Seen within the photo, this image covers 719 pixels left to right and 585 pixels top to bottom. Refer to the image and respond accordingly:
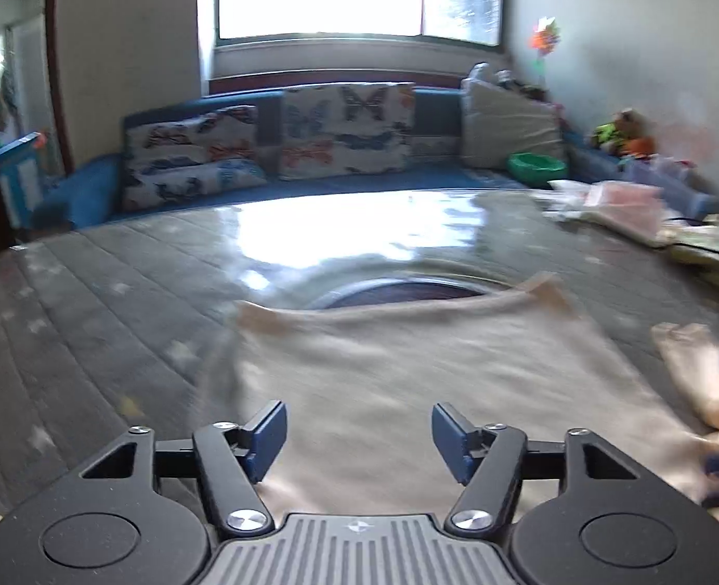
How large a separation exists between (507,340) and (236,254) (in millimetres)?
274

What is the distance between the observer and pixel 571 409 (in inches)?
8.77

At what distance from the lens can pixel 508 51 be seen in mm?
2320

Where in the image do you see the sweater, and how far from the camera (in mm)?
(410, 360), 263 mm

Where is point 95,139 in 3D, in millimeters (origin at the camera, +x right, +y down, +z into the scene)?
(-1316, -788, 1502)

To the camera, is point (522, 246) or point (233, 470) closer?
point (233, 470)

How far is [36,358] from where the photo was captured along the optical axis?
246 mm

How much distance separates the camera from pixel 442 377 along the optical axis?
24.9cm

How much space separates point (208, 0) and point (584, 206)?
2212 mm

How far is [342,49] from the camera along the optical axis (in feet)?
6.921

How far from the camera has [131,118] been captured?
1.441 m

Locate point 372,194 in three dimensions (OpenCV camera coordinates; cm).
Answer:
(1.8, -13.5, 52.6)

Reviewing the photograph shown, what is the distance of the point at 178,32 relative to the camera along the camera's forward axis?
4.505 feet

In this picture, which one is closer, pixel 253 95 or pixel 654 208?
pixel 654 208

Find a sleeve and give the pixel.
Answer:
(701,370)

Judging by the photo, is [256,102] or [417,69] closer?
[256,102]

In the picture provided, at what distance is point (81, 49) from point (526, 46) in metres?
2.698

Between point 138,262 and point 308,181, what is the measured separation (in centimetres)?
127.2

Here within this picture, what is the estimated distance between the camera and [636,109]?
144.8 centimetres
